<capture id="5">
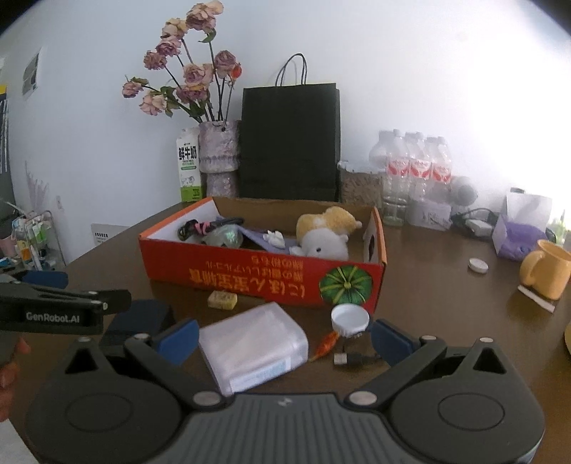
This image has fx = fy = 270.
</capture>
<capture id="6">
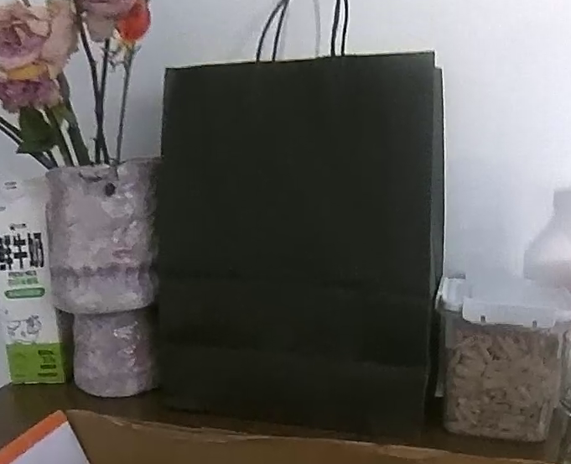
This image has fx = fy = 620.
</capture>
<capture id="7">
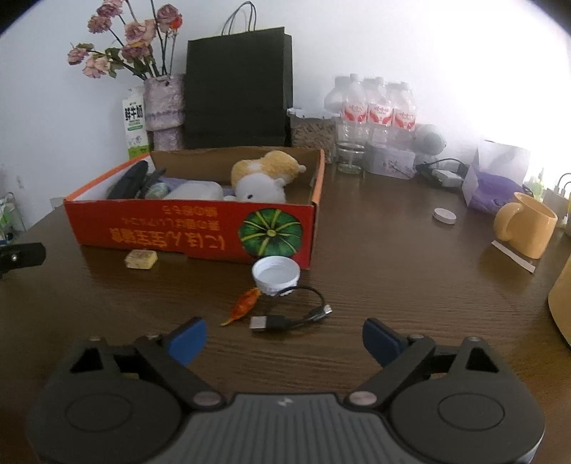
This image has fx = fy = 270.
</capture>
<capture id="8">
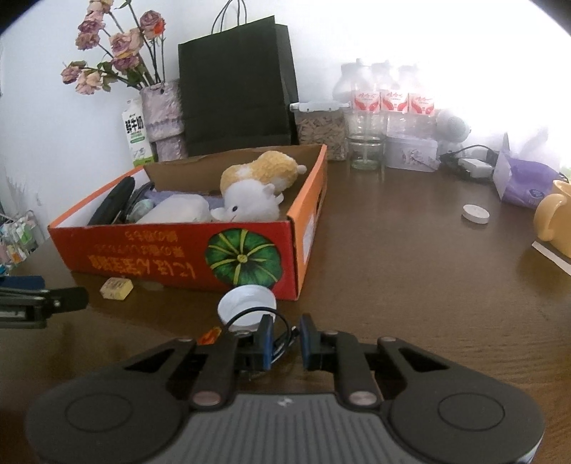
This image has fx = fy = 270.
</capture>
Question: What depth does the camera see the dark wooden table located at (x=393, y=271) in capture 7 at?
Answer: ~26.6 cm

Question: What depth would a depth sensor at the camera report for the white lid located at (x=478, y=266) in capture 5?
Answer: ~38.7 cm

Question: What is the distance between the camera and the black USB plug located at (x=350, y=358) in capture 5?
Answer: ~23.4 cm

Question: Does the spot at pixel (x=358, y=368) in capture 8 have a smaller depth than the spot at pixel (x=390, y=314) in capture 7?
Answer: Yes

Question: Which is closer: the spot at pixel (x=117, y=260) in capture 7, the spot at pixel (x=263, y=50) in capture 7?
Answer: The spot at pixel (x=117, y=260) in capture 7

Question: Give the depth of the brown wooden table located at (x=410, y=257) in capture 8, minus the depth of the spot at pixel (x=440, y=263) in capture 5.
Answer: -18.1 cm

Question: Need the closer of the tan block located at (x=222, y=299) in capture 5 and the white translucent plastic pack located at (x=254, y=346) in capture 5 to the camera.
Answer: The white translucent plastic pack

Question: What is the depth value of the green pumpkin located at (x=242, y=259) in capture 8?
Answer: ~18.9 cm

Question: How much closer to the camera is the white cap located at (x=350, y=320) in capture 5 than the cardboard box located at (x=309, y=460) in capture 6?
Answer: 8.7 cm

